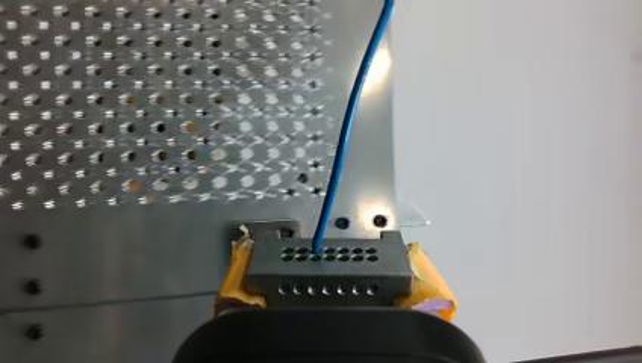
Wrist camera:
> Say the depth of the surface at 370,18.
34.9 centimetres.
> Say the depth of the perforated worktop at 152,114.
32.0 centimetres.
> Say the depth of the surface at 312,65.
34.1 centimetres.
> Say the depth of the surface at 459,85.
37.9 centimetres.
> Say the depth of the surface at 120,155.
31.6 centimetres.
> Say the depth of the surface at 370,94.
34.9 centimetres.
